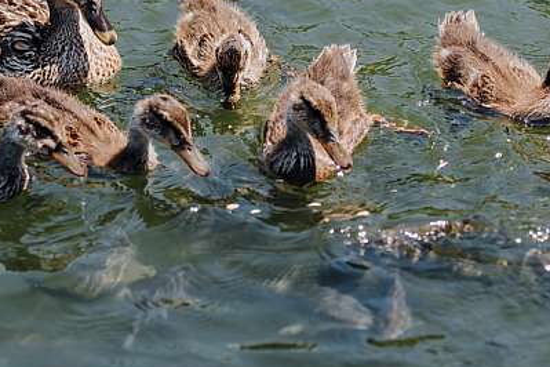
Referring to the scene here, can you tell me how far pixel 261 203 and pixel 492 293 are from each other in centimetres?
175

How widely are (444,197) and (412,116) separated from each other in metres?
1.44

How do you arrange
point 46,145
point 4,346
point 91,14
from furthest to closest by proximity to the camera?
point 91,14, point 46,145, point 4,346

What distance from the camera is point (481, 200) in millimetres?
8652

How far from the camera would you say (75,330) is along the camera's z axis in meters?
7.37

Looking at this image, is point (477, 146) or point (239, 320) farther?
point (477, 146)

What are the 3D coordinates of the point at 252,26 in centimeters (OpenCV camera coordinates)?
(-17, -118, 1073)

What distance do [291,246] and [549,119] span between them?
2.60 m

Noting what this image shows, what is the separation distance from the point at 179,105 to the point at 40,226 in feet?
3.81

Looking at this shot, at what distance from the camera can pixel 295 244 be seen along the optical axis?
815 cm

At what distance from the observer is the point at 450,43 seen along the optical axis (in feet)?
33.6

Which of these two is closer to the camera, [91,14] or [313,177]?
[313,177]

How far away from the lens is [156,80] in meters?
10.7

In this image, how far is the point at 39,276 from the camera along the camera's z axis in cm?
785

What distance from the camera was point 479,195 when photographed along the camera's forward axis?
28.6 feet

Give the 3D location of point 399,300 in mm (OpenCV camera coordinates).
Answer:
(639, 599, 7378)

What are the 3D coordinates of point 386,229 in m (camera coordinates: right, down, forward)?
(0.64, 0.26, 8.17)

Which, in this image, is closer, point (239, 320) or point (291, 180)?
point (239, 320)

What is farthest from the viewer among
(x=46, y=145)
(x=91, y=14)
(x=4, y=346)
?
(x=91, y=14)

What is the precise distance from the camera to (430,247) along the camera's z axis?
7.89 meters

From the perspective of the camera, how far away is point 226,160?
9434 mm

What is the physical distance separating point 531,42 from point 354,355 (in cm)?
481

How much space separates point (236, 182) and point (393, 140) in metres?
1.19
